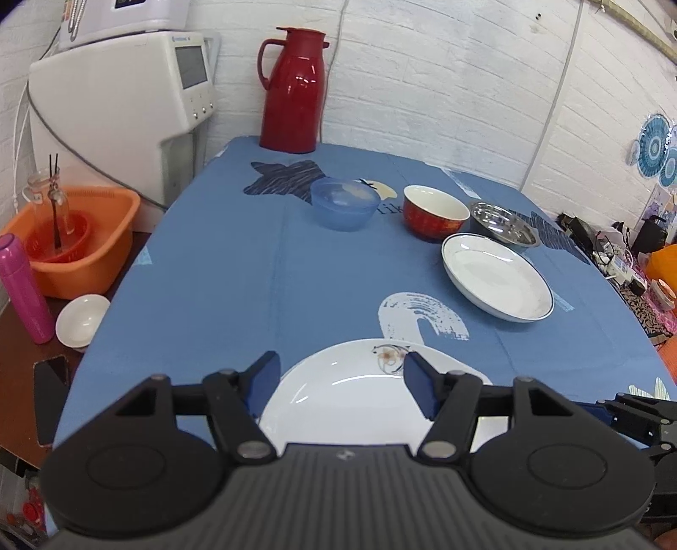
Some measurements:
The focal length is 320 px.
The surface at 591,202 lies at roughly 97.2 cm from the camera.
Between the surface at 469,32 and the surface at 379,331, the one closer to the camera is the surface at 379,331.
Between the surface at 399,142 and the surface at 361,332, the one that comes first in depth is the surface at 361,332.
